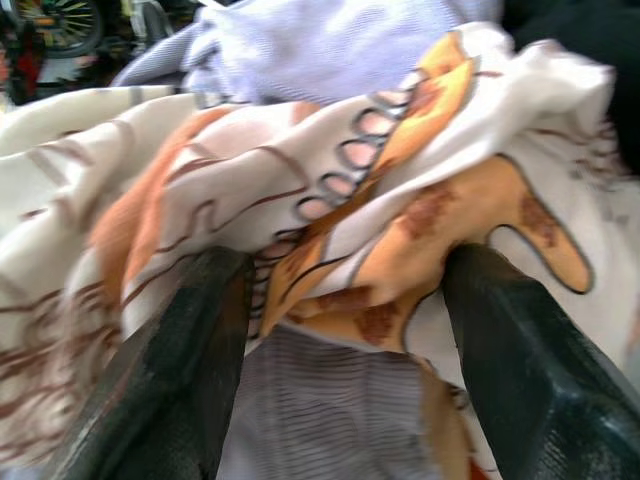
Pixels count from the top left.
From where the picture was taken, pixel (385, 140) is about 8.9 centimeters away.
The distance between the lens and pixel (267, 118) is 9.8 centimeters.
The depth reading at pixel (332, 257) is 9.1 centimeters.
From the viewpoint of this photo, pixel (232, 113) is 10.1 centimeters away.
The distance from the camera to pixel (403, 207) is 8.6 centimeters.
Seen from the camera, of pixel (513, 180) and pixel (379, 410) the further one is pixel (379, 410).
